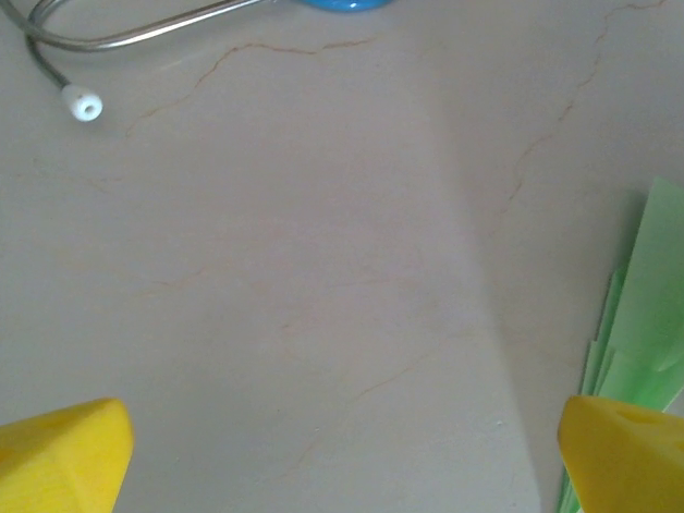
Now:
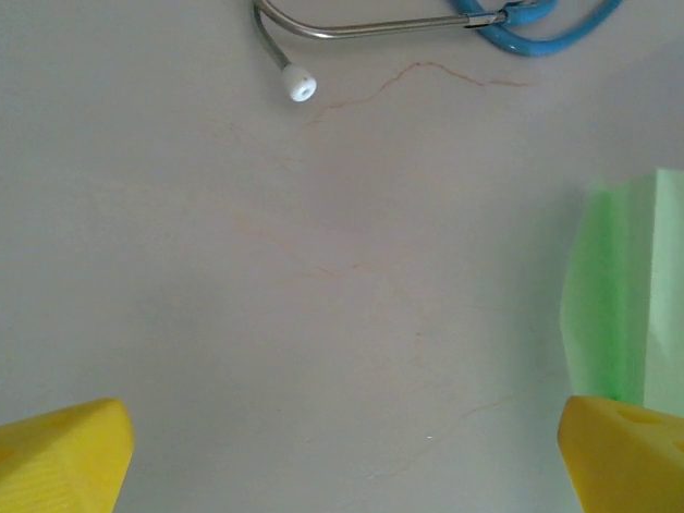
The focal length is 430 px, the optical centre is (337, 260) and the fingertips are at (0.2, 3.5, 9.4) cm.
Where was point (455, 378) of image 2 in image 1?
[337, 363]
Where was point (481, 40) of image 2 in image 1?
[302, 7]
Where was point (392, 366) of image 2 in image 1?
[260, 366]
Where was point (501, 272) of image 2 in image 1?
[372, 242]
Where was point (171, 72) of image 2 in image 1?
out of view
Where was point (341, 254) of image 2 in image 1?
[181, 263]
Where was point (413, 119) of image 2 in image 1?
[239, 107]
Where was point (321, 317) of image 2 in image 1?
[169, 332]
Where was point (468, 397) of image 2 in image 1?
[357, 378]
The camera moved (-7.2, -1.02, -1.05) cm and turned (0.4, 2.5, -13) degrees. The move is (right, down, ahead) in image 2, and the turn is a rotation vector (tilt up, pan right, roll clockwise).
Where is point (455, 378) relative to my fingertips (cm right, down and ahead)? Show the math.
Same point in image 1: (337, 363)
Lens distortion: small
Without the rotation = (337, 363) rotated by (-0.4, -2.5, 13) degrees = (295, 362)
Shift in x = 295 - 455 = -160 px
Pixels from centre = 295 - 337 = -42 px
Depth = (focal length * move right - pixels from centre * move ahead) / shift = (430 * (-7.2) - (-42) * (-1.05)) / (-160) = (-3096 - 44.1) / (-160) = -3140.1 / (-160) = 19.6 cm
Right of the camera = (x - centre x) * depth / focal length = (455 - 337) * 19.6 / 430 = 5.4 cm
Down from the camera = (y - centre y) * depth / focal length = (378 - 260) * 19.6 / 430 = 5.4 cm
Offset = (right, down, depth) - fingertips = (5.4, 5.4, 19.6) - (0.2, 3.5, 9.4) = (5.2, 1.9, 10.2) cm
Is that point where the fingertips would close? no
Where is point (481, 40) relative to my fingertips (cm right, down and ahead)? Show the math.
Same point in image 1: (302, 7)
Lens distortion: small
Without the rotation = (302, 7) rotated by (-0.4, -2.5, 13) degrees = (341, 7)
Shift in x = 341 - 481 = -140 px
Pixels from centre = 341 - 337 = 4 px
Depth = (focal length * move right - pixels from centre * move ahead) / shift = (430 * (-7.2) - 4 * (-1.05)) / (-140) = (-3096 - (-4.2)) / (-140) = -3091.8 / (-140) = 22.1 cm
Right of the camera = (x - centre x) * depth / focal length = (481 - 337) * 22.1 / 430 = 7.4 cm
Down from the camera = (y - centre y) * depth / focal length = (40 - 260) * 22.1 / 430 = -11.3 cm
Offset = (right, down, depth) - fingertips = (7.4, -11.3, 22.1) - (0.2, 3.5, 9.4) = (7.2, -14.8, 12.7) cm
Is that point where the fingertips would close? no
